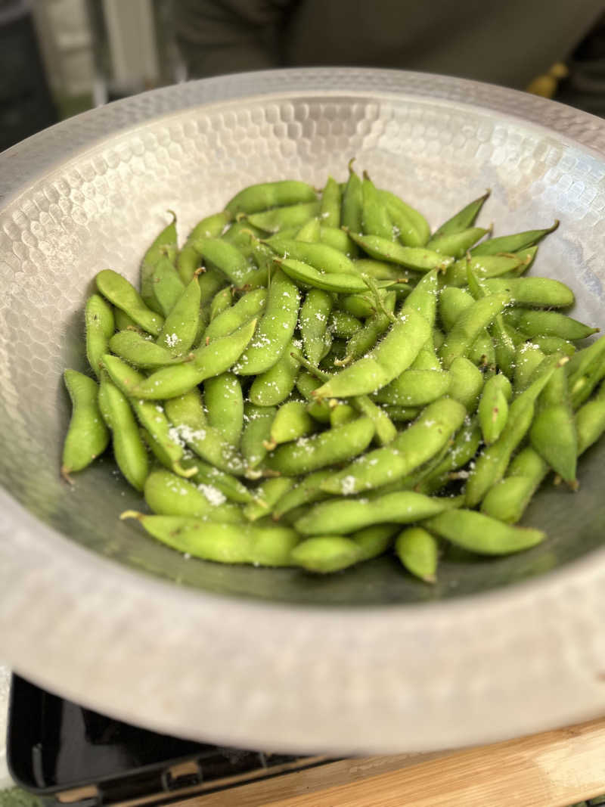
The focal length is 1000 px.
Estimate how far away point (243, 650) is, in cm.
29.2
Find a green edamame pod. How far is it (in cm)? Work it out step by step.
Position in the image: (221, 539)
Opposite edges: (120, 516), (291, 550)
Apparent size = sqrt((291 - 120)^2 + (550 - 516)^2) = 174 px
Physical size: about 6.0 cm
Distance = focal length * physical size / apparent size = 1000 * 6.0 / 174 = 34.5 cm
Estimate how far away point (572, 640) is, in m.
0.294
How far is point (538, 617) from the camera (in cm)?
29.7
